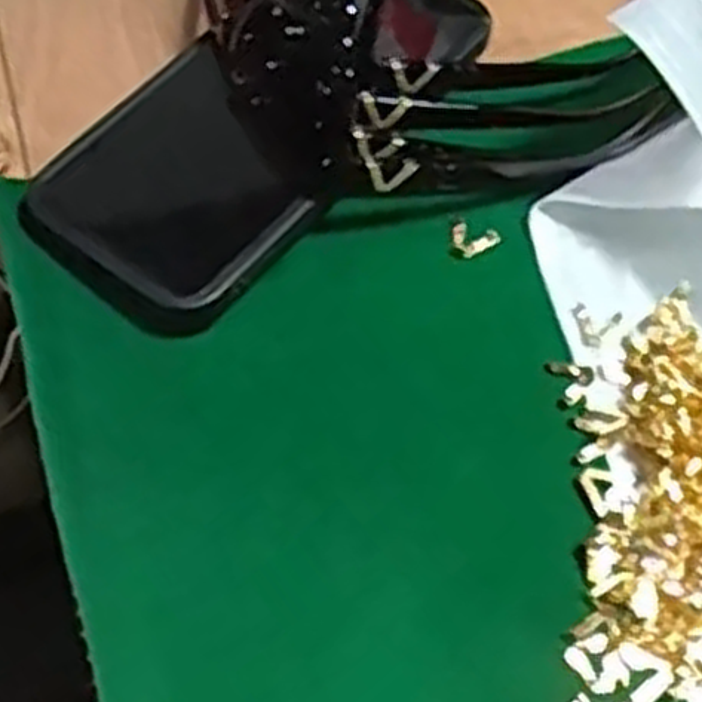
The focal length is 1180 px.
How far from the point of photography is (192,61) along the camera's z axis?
40.3 centimetres

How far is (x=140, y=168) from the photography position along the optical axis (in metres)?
0.386

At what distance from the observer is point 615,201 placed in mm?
388

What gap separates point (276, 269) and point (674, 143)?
0.139 metres

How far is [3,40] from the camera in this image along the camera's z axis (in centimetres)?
43.7

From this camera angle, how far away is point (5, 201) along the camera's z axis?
0.387 m

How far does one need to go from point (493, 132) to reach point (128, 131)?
0.397 ft

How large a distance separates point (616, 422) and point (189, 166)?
0.161m

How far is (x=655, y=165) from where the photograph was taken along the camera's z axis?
38.9cm

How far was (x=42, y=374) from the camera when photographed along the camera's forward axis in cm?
35.1

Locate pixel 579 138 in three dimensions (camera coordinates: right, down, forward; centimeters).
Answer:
(7.7, -7.1, 39.2)

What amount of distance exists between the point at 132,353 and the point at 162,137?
0.256 feet

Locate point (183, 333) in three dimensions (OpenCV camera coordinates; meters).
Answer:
(-0.052, -0.006, 0.370)

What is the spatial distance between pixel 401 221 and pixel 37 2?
0.576ft

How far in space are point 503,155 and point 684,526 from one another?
13.3 cm

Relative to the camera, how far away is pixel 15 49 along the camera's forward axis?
0.437m

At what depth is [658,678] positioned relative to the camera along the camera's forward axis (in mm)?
319

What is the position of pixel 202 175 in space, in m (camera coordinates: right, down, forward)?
(-0.050, -0.059, 0.391)
